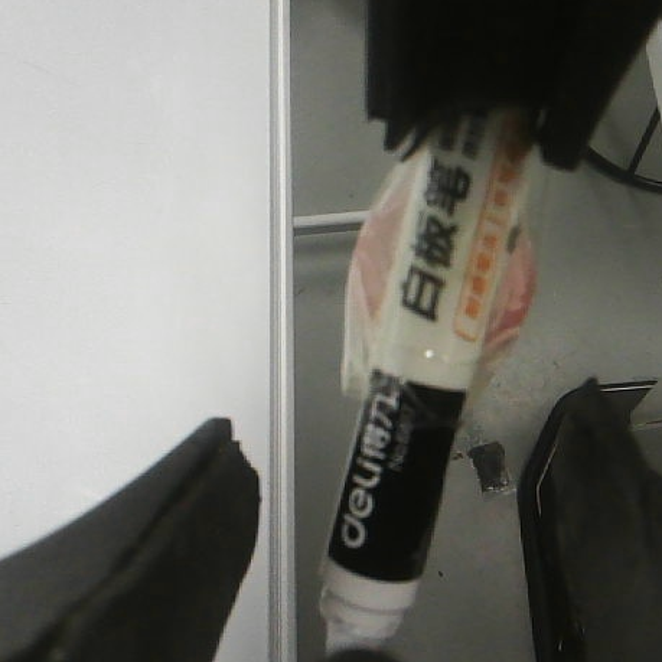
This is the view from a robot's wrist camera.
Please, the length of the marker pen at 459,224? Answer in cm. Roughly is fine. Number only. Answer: 8
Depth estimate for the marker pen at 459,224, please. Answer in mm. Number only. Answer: 100
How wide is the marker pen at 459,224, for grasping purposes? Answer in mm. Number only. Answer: 14
